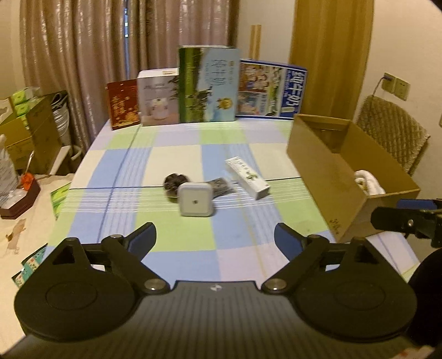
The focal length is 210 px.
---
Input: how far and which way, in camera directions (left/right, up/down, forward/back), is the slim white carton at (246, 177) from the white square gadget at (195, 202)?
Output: right: 107mm, up: 46mm, forward: 75mm
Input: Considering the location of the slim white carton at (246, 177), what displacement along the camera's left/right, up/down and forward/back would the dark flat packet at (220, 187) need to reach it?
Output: right: 60mm, up: 22mm, forward: 18mm
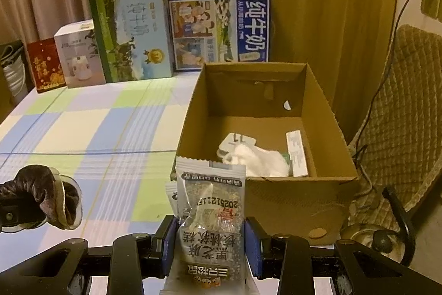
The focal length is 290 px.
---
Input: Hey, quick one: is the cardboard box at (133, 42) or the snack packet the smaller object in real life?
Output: the snack packet
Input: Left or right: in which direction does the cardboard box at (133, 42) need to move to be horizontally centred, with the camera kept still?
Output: right
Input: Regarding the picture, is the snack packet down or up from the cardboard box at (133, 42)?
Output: down
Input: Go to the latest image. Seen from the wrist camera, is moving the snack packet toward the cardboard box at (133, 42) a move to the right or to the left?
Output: left
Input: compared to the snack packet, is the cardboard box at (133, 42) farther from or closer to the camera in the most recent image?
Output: farther
